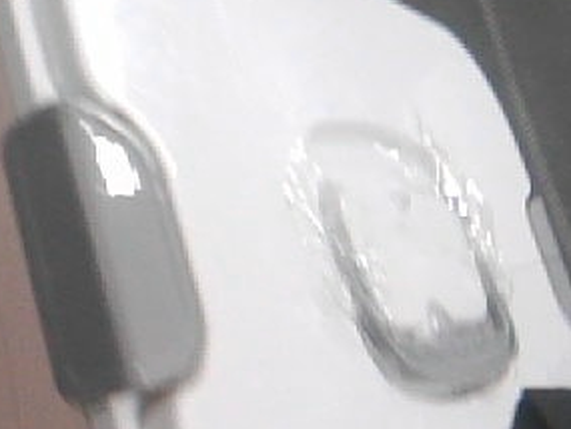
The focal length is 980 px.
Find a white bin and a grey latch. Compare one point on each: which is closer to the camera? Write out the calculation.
White bin: pixel (299, 319), depth ≈ 24.8 cm
Grey latch: pixel (117, 295), depth ≈ 20.6 cm
Depths: 20.6 < 24.8
Closer to the camera: grey latch
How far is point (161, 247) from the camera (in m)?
0.22
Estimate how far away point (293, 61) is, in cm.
29.9
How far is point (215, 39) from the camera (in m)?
0.27
